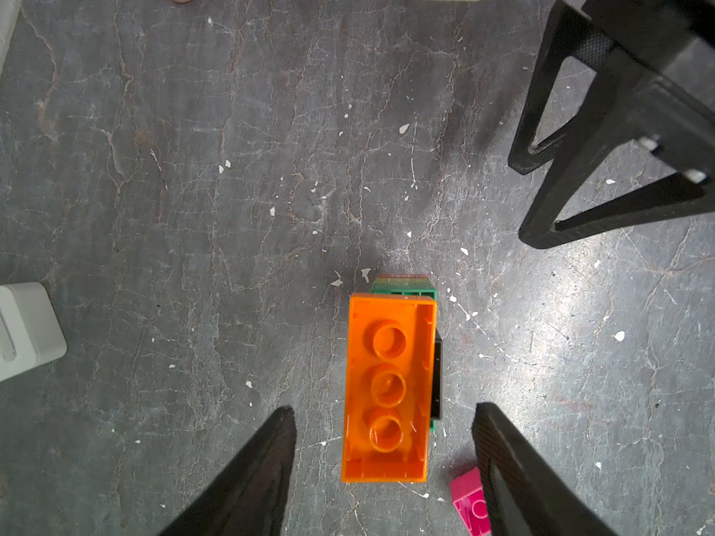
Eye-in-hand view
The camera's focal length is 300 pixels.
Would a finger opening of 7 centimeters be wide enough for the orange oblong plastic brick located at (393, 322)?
yes
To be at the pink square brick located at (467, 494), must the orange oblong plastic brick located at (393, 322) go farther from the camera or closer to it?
farther
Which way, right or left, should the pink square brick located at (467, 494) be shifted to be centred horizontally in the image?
left
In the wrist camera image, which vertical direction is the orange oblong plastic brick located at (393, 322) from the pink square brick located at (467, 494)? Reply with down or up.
up
